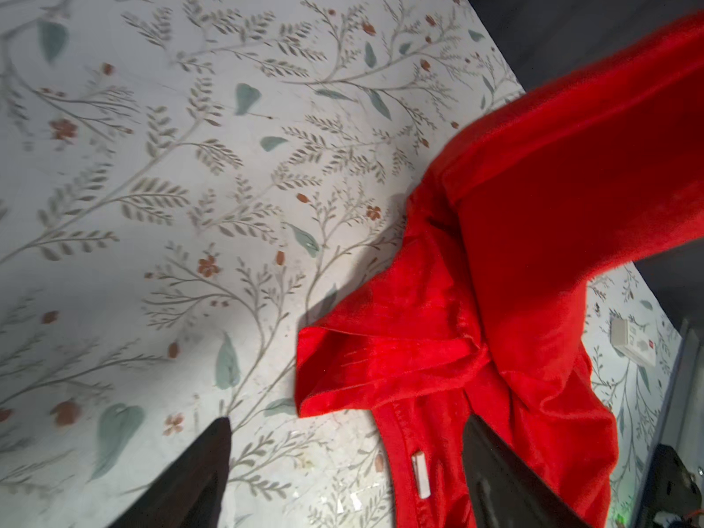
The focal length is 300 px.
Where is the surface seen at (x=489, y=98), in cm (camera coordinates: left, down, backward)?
(-17.5, -19.8, -38.2)

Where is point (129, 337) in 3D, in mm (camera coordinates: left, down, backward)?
(126, 39, -165)

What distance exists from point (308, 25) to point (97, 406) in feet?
1.067

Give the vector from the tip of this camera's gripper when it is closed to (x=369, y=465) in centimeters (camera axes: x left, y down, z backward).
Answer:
(-1.5, 8.0, -11.2)

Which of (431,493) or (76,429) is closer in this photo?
(76,429)

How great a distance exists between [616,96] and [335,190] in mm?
176

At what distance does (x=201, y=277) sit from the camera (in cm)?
18.9

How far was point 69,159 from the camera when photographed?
0.571ft

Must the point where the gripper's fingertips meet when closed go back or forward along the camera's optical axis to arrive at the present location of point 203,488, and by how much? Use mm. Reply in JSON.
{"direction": "back", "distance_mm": 18}

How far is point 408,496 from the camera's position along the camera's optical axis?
20.5cm

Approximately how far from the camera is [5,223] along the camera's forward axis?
0.154m

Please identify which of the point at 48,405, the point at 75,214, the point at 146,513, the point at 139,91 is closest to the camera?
the point at 146,513

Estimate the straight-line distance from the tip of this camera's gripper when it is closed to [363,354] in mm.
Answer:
103

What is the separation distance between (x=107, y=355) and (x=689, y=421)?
0.625 metres

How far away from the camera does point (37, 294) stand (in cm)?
15.3

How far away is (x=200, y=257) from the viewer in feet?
0.628

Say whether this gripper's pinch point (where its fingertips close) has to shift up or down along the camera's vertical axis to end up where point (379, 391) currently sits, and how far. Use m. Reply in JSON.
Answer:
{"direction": "down", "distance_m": 0.029}

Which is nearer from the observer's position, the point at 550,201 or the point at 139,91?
the point at 550,201

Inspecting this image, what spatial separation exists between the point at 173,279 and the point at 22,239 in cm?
7.5

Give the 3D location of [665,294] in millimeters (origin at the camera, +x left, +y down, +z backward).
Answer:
(-471, 42, -453)

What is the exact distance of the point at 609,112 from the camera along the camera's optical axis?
0.494 feet

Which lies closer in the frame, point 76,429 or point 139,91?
point 76,429

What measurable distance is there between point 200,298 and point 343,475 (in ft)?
0.471

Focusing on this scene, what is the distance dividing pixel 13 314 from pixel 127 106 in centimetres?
13.4

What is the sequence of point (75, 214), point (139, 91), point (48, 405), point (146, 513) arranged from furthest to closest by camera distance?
point (139, 91) → point (75, 214) → point (48, 405) → point (146, 513)

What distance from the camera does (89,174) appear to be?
0.176 m

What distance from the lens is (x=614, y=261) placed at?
156 mm
